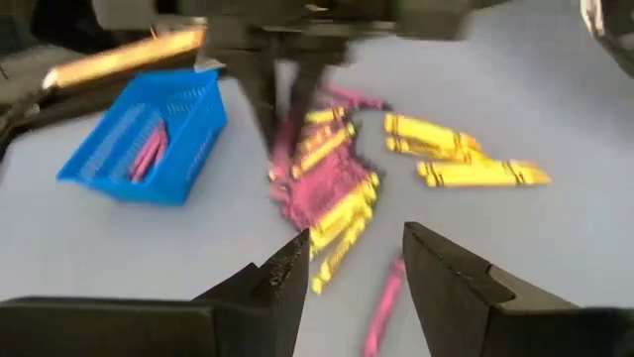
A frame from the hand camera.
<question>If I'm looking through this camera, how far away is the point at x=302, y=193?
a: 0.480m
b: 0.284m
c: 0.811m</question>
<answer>b</answer>
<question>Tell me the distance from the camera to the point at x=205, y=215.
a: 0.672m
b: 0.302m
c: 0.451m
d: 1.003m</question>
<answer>b</answer>
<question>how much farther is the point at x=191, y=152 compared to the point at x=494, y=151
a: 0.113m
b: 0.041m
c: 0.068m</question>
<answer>b</answer>
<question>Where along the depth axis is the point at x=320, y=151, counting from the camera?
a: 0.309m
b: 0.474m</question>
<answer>a</answer>
